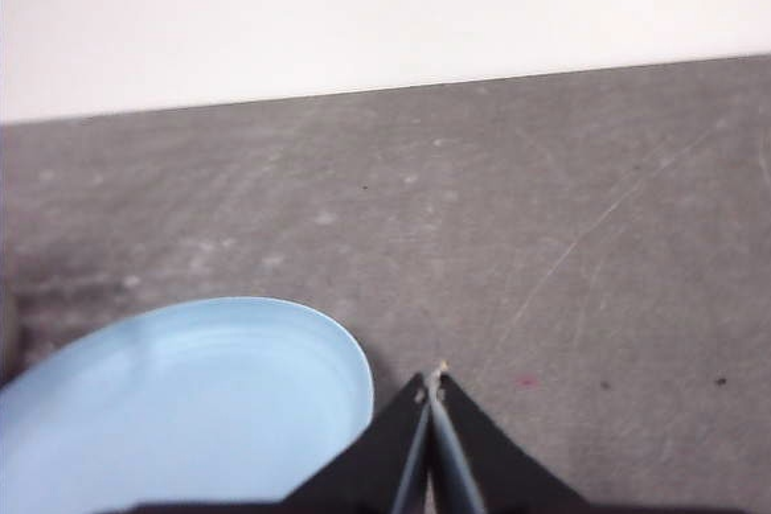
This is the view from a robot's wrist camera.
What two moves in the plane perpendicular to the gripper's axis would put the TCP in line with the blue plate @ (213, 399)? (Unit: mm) Left by 114 mm, down by 104 mm.
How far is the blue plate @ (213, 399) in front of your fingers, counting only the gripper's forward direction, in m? 0.154 m.
